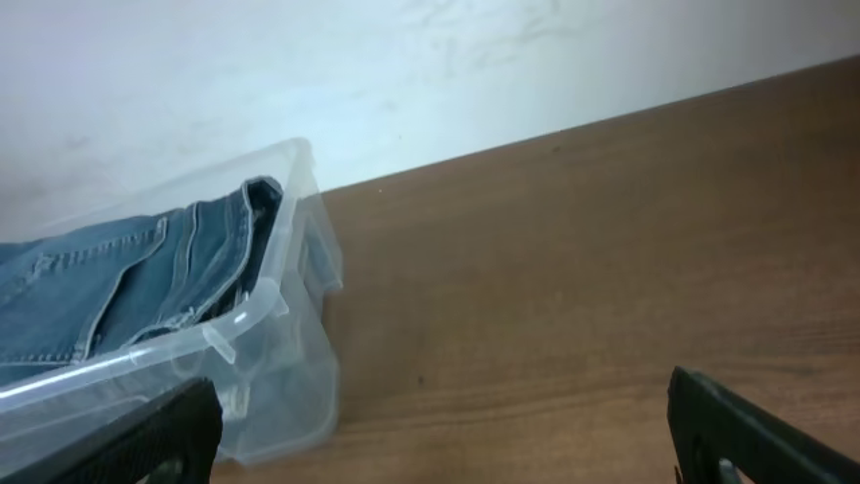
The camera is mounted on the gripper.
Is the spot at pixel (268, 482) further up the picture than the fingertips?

no

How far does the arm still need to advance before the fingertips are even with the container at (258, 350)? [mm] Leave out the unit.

141

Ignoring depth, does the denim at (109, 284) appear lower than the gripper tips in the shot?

no

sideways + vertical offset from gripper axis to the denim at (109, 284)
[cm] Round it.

left by 26 and down by 11

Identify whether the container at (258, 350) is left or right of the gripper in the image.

left

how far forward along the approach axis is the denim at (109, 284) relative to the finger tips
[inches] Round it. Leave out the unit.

9

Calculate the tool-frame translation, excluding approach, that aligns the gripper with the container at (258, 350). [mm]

left by 103 and down by 100

